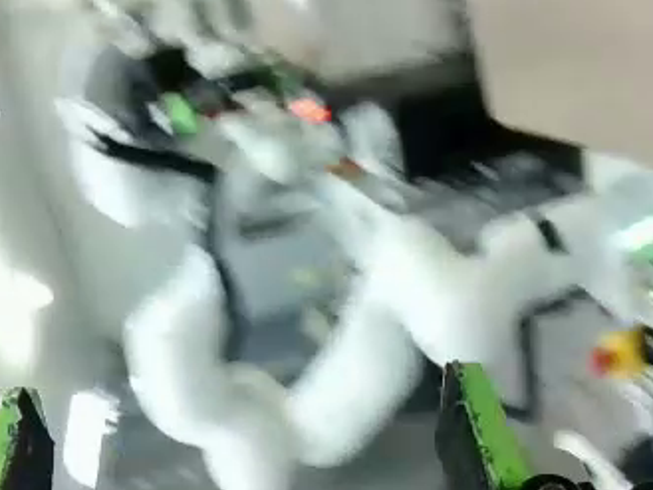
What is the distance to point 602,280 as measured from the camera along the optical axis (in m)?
0.890

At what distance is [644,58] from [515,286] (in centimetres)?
31.5

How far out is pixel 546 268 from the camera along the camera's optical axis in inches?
34.38

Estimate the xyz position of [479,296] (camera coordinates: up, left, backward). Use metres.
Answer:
(-0.061, -0.180, -0.833)

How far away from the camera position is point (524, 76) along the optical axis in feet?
3.027

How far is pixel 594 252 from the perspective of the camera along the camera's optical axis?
0.886m

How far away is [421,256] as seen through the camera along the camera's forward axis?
875mm

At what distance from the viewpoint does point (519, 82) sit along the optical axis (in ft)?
3.085

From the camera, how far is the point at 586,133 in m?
0.817

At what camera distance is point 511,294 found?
850mm

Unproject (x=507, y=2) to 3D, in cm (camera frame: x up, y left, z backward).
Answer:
(31.5, -24.5, -89.7)

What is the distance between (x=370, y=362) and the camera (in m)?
0.918

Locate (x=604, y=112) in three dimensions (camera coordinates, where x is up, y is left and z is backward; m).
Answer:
(0.146, -0.317, -0.765)
